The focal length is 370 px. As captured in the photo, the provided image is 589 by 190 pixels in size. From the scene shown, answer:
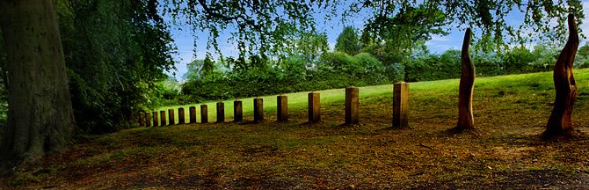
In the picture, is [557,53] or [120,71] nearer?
[120,71]

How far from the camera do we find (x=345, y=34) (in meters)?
12.0

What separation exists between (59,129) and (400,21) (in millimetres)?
7973

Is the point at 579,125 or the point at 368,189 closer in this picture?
the point at 368,189

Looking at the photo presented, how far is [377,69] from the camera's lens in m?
16.2

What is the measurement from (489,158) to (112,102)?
11.4 m

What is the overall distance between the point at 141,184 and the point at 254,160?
147cm

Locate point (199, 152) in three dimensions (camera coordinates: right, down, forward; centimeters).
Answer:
(-155, 94, 610)

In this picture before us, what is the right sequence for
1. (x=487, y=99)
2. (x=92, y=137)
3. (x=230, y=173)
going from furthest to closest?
(x=487, y=99) → (x=92, y=137) → (x=230, y=173)

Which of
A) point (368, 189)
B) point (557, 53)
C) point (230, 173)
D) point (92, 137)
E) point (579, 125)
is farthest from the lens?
point (557, 53)

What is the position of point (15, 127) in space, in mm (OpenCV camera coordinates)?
(-4858, 574, 6537)

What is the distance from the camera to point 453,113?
897 centimetres

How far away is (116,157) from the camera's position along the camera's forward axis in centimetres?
634

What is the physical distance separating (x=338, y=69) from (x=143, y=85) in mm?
7980

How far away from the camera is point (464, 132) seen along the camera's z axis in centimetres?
605

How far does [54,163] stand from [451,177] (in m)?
6.05

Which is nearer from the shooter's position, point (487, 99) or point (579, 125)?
point (579, 125)

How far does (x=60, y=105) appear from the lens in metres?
6.91

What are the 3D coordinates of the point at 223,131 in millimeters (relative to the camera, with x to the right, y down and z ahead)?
(-1630, 841, 8629)

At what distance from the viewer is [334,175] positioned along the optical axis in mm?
4154

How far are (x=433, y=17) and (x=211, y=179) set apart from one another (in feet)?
25.8

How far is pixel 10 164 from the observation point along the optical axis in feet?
20.2

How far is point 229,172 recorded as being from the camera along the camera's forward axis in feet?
15.0
